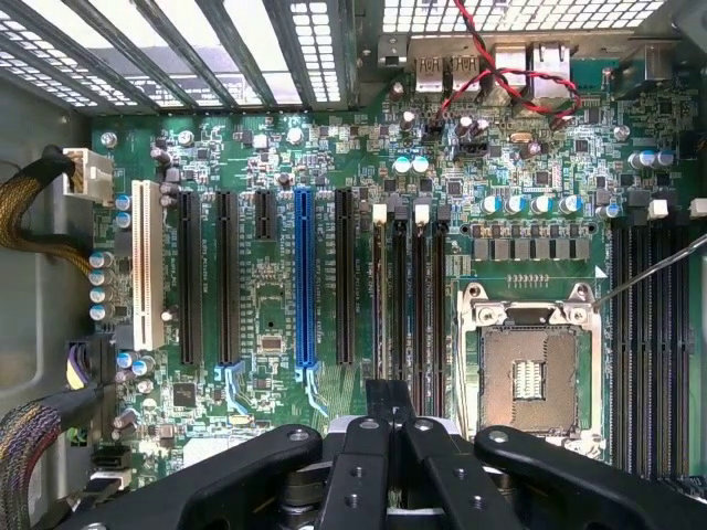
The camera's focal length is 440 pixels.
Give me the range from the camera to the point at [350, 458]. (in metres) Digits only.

0.091

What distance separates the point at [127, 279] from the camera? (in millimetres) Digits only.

232

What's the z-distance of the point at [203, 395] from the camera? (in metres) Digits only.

0.233

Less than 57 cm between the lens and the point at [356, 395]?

Yes

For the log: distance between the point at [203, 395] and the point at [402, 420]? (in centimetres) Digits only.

14.6

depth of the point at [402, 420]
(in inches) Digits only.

4.9

